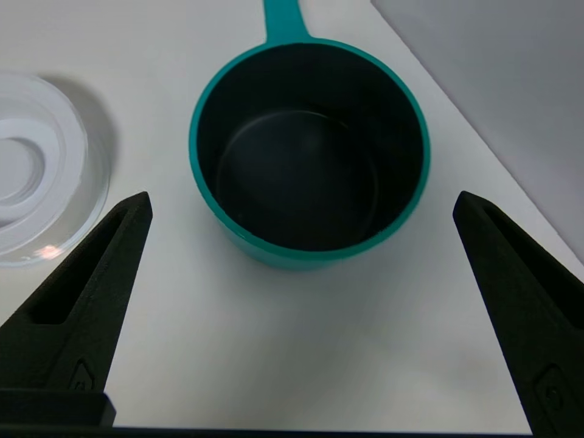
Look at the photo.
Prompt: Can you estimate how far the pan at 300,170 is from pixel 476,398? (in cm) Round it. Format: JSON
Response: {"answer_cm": 17}

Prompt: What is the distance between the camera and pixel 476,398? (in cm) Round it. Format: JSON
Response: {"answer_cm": 23}

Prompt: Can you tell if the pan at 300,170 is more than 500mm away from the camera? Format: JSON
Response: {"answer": false}

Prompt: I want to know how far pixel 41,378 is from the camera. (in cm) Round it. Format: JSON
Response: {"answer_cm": 6}

